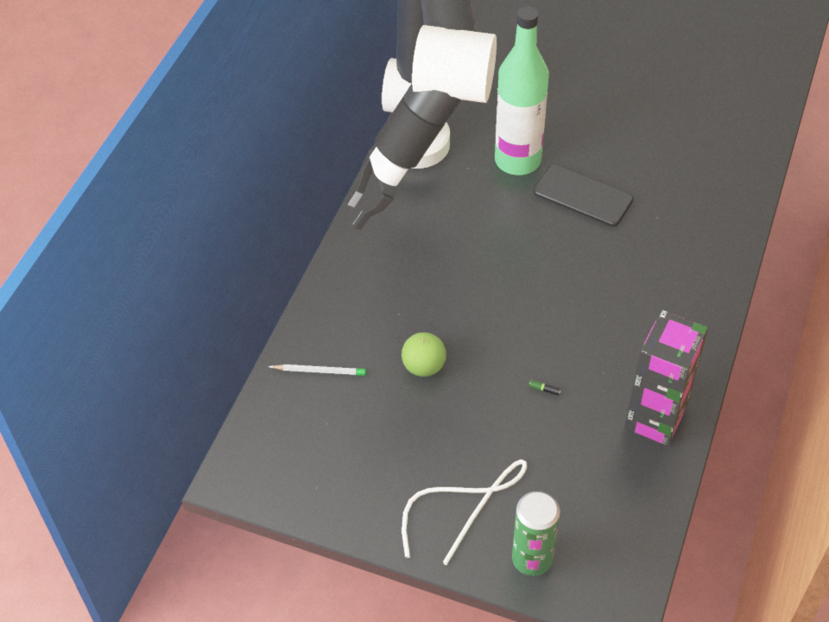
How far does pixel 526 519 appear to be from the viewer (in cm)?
162.4

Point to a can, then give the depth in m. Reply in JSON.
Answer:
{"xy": [535, 533], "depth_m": 1.628}

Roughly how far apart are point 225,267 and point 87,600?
0.621 meters

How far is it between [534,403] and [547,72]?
1.672ft

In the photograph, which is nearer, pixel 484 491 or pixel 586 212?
pixel 484 491

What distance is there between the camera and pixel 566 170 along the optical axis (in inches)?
84.43

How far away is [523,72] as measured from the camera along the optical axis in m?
1.990

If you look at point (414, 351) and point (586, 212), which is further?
point (586, 212)

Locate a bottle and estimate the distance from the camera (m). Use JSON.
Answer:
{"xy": [522, 100], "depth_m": 2.021}

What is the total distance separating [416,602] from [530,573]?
0.706 meters

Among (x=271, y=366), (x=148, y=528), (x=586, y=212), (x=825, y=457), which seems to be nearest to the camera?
(x=825, y=457)

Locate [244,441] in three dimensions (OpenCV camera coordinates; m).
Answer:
(-0.236, 0.181, 1.854)

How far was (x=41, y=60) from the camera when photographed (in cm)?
325.9

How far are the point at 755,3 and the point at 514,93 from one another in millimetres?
641

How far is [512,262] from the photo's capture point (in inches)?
80.38

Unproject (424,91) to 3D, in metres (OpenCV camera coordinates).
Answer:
(0.012, -0.269, 1.629)

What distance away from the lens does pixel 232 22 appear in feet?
6.984

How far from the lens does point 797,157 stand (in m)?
3.024

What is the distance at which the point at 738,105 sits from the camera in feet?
7.348
